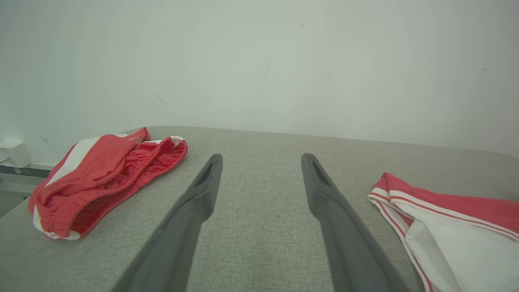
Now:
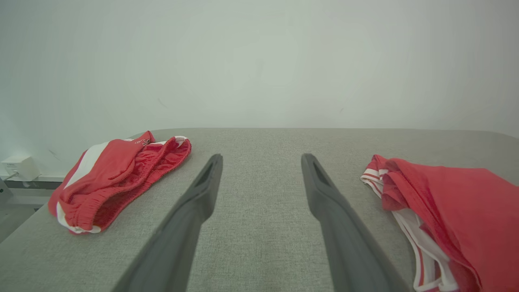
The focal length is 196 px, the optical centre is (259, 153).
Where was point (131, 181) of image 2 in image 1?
[119, 183]
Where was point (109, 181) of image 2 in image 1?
[94, 182]
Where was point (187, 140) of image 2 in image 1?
[184, 141]
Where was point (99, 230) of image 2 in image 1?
[77, 237]
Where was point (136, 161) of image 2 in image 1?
[126, 161]
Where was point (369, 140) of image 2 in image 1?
[376, 154]
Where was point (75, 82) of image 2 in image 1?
[74, 69]
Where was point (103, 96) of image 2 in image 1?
[101, 87]
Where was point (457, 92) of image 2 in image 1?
[466, 109]
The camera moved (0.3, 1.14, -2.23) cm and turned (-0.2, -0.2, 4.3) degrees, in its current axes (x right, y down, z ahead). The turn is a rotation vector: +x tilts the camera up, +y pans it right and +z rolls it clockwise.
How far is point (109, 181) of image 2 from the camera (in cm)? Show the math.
In image 1: (94, 182)
Lens distortion: too large to triangulate
Depth by eye: about 23.9 cm
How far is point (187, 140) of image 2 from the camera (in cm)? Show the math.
In image 1: (184, 141)
Lens distortion: small
Corrected for the turn = (184, 141) rotated by (0.2, 0.2, -4.3) degrees = (184, 146)
Shift in y = 146 - 140 = 6 px, too small to triangulate
Depth by eye: about 33.3 cm
